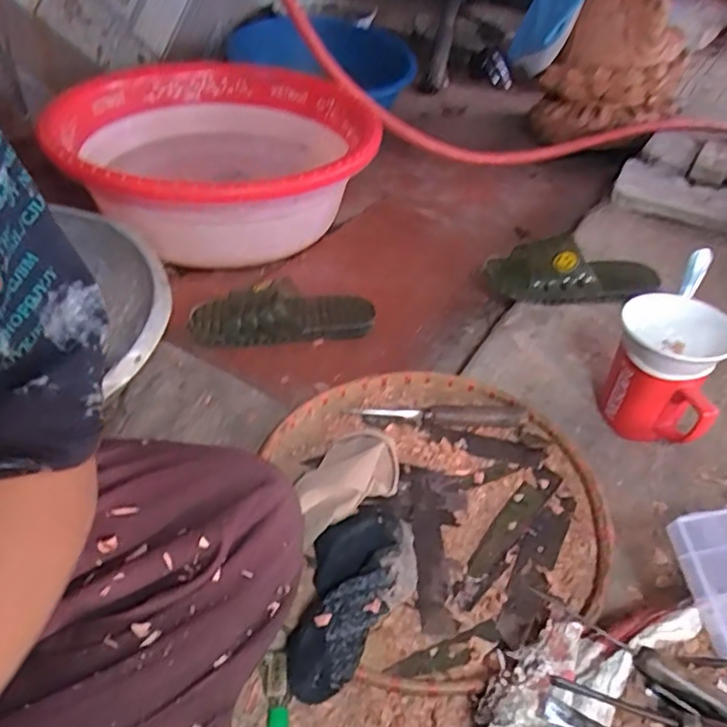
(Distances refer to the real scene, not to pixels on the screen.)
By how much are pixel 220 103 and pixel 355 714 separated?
39.38 inches

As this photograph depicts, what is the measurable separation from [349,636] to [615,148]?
42.35 inches

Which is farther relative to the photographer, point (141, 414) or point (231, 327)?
point (231, 327)

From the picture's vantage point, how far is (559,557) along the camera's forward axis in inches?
19.04

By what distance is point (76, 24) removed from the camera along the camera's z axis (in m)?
1.141

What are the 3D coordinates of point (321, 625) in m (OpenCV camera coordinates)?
(-0.027, 0.172, 0.397)

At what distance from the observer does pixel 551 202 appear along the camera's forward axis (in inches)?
42.73

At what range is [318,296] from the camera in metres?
0.807

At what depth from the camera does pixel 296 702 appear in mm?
400

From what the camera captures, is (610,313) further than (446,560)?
Yes

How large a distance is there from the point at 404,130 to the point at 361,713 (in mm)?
977

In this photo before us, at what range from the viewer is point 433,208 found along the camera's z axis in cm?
108.0

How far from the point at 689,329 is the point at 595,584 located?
25.3 centimetres

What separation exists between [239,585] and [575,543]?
0.279 metres

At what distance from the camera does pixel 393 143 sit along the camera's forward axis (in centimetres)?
128.8

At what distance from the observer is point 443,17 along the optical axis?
203.6 centimetres

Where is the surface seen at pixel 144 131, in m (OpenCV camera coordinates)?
(-0.364, -0.385, 1.004)

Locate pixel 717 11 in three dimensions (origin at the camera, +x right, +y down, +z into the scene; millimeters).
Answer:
(937, -931, 1598)

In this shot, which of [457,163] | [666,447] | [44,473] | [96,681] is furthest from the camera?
[457,163]

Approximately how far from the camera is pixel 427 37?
72.67 inches

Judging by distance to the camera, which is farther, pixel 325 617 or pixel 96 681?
pixel 325 617

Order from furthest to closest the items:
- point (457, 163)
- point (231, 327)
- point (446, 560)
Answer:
point (457, 163), point (231, 327), point (446, 560)

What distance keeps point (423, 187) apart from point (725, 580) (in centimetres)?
90.3
